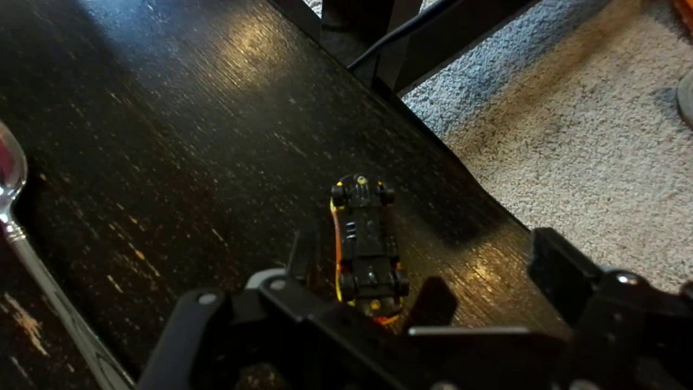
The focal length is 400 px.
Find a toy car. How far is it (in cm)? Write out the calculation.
Pixel: (369, 244)
Edges: (336, 251), (397, 247)
Span in the image = sqrt((397 - 336)**2 + (251 - 247)**2) = 61 px
Physical span ~ 2.8 cm
Distance = focal length * physical span / span in the image = 400 * 2.8 / 61 = 18.4 cm
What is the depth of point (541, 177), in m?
0.709
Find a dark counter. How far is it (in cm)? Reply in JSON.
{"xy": [179, 135], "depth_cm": 21.0}
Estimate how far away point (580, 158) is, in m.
0.731
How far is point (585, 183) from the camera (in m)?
0.714
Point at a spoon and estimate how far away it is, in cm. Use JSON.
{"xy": [59, 298], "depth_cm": 16.9}
